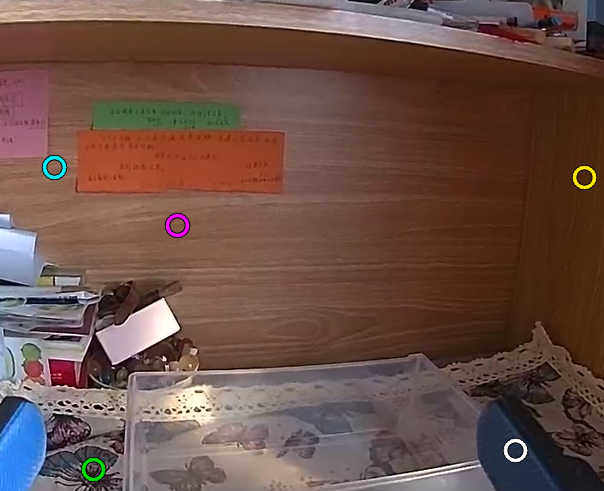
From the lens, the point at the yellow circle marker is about 0.508 m away.
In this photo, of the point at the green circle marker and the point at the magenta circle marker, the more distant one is the point at the magenta circle marker.
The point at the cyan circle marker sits 0.459 m from the camera.
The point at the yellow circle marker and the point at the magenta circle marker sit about 0.439 m from each other.
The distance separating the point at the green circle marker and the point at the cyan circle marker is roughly 0.283 m.
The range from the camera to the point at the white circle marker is 0.091 m.
